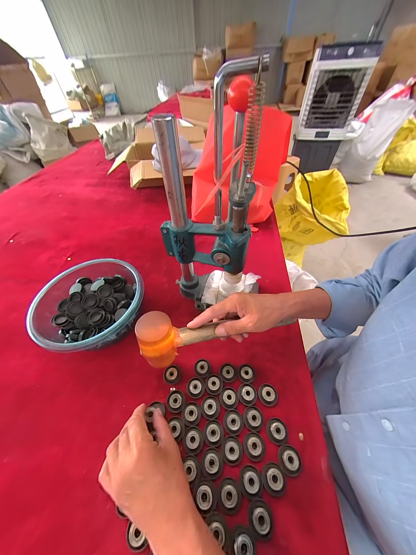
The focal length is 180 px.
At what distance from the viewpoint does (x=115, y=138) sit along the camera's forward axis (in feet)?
3.630

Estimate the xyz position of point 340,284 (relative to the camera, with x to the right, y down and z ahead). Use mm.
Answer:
(243, 13, 333)

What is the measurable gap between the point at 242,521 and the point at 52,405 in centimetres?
35.3

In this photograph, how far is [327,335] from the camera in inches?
15.61

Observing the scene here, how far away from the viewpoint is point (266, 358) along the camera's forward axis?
1.219ft

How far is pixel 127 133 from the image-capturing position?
1089mm

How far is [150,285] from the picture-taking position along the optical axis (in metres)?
0.501

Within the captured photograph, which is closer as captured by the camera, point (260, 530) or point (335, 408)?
point (260, 530)

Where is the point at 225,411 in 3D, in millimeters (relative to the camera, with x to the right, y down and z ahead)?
(30, 231, 313)

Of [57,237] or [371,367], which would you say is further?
[57,237]

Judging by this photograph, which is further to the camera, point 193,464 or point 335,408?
point 335,408

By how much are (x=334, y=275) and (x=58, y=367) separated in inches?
70.59

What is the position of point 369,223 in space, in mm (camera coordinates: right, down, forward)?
(1546, -517, 1736)

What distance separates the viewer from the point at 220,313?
0.293 m

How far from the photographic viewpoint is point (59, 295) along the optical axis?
41.3 cm

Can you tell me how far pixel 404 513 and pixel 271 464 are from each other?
147 millimetres

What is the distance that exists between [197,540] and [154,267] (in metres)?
0.487

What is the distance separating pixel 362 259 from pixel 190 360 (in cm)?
185.3

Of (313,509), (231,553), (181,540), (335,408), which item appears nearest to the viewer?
(181,540)

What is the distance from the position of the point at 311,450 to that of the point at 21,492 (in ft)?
1.425

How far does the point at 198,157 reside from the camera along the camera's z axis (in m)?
0.814

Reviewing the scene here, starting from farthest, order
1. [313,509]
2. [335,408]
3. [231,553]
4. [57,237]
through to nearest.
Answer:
[57,237]
[335,408]
[313,509]
[231,553]

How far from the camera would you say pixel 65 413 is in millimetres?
322
